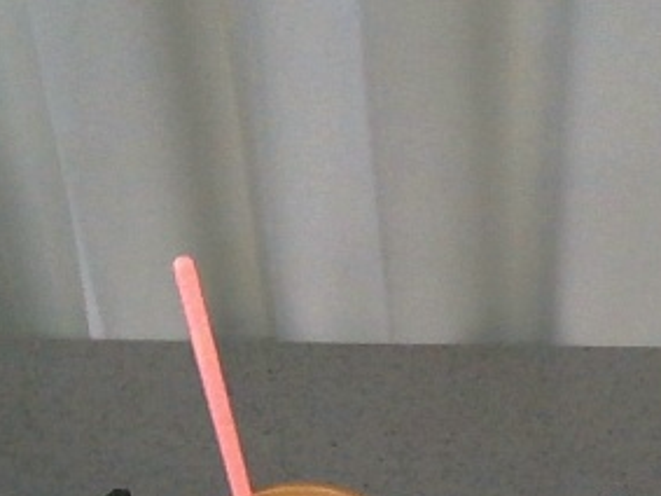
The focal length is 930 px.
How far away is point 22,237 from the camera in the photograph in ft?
2.335

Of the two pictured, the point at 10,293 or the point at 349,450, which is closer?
the point at 349,450

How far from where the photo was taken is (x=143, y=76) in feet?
1.961

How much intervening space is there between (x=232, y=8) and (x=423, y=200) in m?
0.169

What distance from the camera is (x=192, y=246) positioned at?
66.1cm

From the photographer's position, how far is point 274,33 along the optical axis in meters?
0.574

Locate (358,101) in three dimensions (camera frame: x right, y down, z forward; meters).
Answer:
(0.018, -0.088, 0.573)

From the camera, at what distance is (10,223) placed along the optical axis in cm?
70.8

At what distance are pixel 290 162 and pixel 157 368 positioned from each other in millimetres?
168

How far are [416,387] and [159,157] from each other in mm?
224

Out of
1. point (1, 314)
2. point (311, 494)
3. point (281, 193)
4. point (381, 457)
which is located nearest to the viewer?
point (311, 494)

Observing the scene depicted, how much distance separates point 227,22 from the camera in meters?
0.607

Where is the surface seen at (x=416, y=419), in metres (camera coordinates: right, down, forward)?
(0.054, 0.107, 0.572)

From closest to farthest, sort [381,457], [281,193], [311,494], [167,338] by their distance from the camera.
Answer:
1. [311,494]
2. [381,457]
3. [281,193]
4. [167,338]

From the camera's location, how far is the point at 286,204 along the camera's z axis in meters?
0.632

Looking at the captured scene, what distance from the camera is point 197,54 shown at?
0.613 metres

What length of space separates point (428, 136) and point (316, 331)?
6.63 inches

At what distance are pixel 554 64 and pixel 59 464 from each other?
38.3 centimetres

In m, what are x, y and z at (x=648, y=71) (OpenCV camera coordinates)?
(0.187, -0.104, 0.539)

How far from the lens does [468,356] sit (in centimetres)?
63.0

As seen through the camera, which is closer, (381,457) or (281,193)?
(381,457)

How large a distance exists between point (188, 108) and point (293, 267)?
12.7 cm

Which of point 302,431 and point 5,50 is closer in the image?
point 302,431
